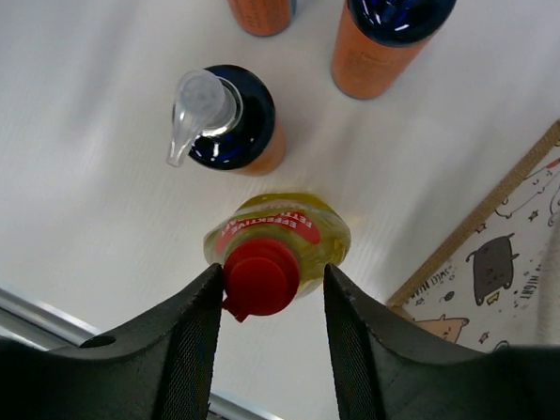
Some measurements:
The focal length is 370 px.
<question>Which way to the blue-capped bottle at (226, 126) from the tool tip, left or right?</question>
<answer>left</answer>
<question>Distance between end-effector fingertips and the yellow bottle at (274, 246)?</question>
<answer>1.4 cm</answer>
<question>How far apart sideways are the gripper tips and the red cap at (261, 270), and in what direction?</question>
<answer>0.4 cm left</answer>
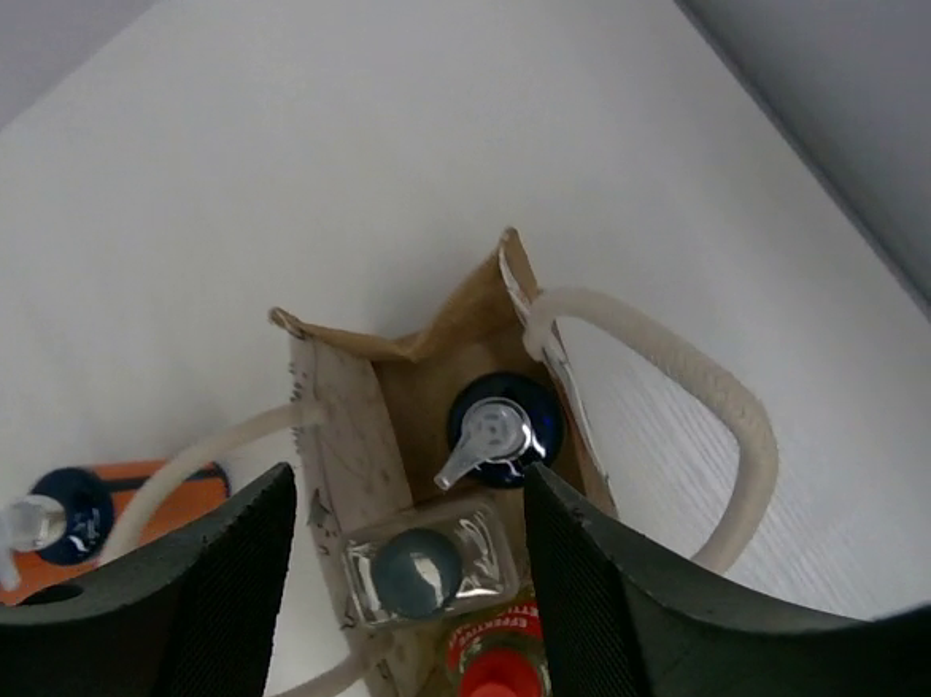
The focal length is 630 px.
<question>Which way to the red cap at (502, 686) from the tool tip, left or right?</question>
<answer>right</answer>
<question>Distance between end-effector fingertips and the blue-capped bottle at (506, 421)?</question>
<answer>11.7 cm</answer>
